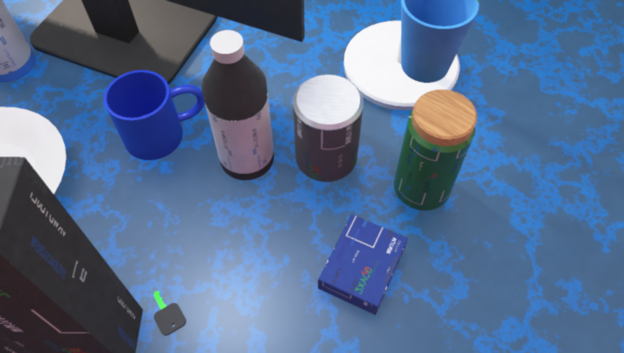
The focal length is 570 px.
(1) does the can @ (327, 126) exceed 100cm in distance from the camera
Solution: no
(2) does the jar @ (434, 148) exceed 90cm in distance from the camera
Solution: no
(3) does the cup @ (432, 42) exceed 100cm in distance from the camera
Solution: no
